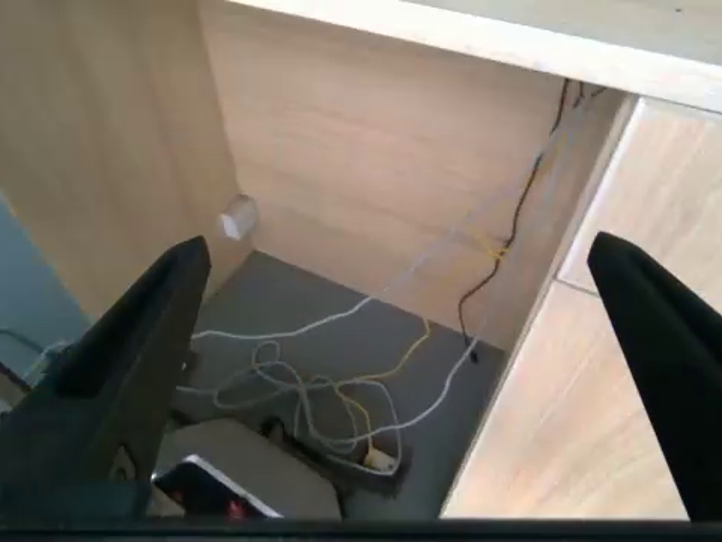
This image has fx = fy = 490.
more distant: the surface at (471, 229) or the surface at (230, 348)	surface at (230, 348)
the surface at (507, 324) depth from viewpoint (mm)	1091
depth at the surface at (561, 341) (mm)	370
